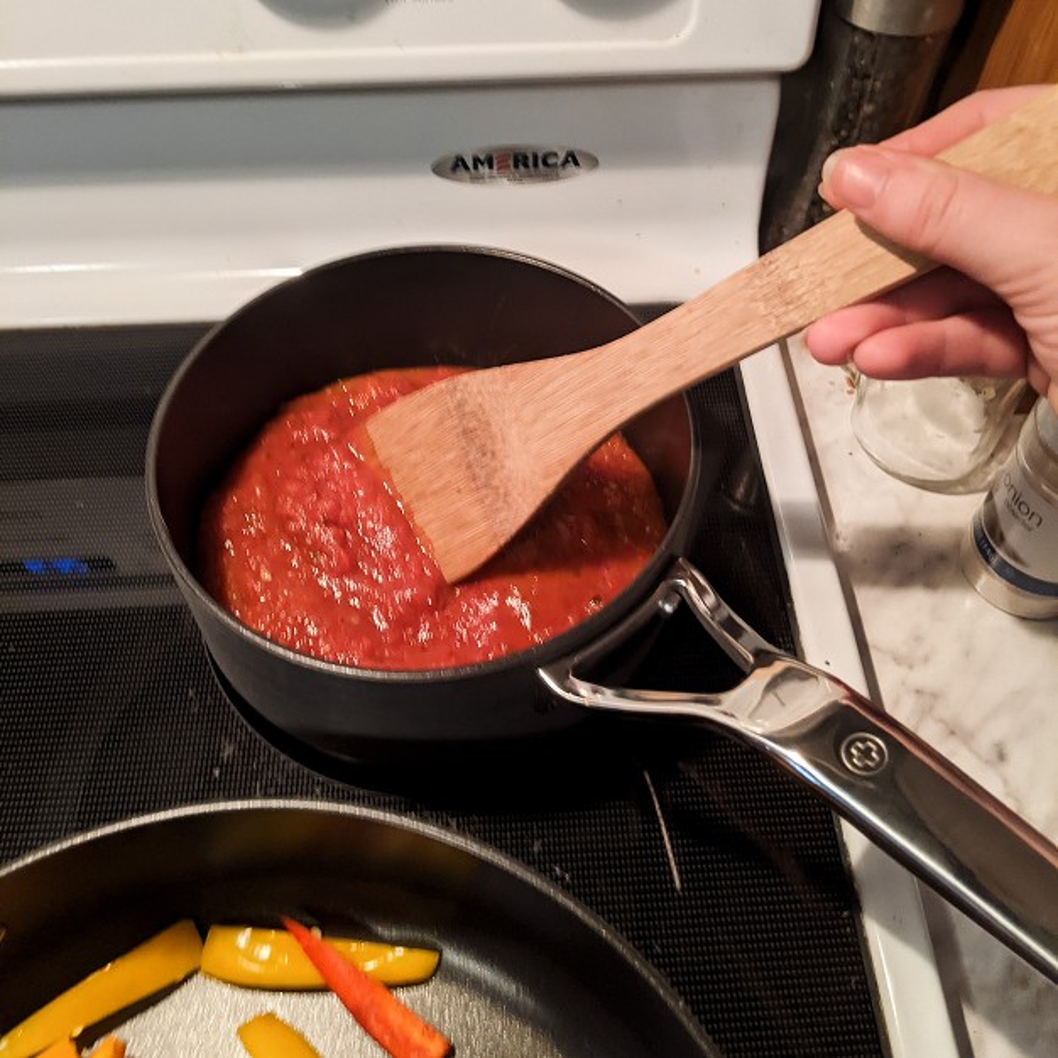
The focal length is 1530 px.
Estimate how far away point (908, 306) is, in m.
0.505
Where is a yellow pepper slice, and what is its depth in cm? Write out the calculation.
Position in the image: (294, 964)
Opposite edges: (203, 955), (436, 965)
Apparent size = √((436 - 203)² + (965 - 955)²) = 233 px
Real size ≈ 7.0 cm
Distance from the camera = focal length × real size / apparent size = 1530 × 7.0 / 233 = 46.0 cm
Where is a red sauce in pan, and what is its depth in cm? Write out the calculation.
Position in the image: (376, 563)
Opposite edges: (203, 526), (643, 563)
Apparent size = √((643 - 203)² + (563 - 526)²) = 442 px
Real size ≈ 14.8 cm
Distance from the camera = focal length × real size / apparent size = 1530 × 14.8 / 442 = 51.2 cm
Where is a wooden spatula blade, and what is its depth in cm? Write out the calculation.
Position in the image: (469, 462)
Opposite edges: (445, 578), (487, 370)
Apparent size = √((487 - 445)² + (578 - 370)²) = 212 px
Real size ≈ 6.9 cm
Distance from the camera = focal length × real size / apparent size = 1530 × 6.9 / 212 = 49.8 cm
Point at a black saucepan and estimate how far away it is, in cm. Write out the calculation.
Position in the image: (355, 343)
Opposite edges: (350, 754), (421, 252)
Apparent size = √((421 - 350)² + (754 - 252)²) = 507 px
Real size ≈ 17.1 cm
Distance from the camera = focal length × real size / apparent size = 1530 × 17.1 / 507 = 51.6 cm
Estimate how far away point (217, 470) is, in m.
0.538
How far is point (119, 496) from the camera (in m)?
0.537
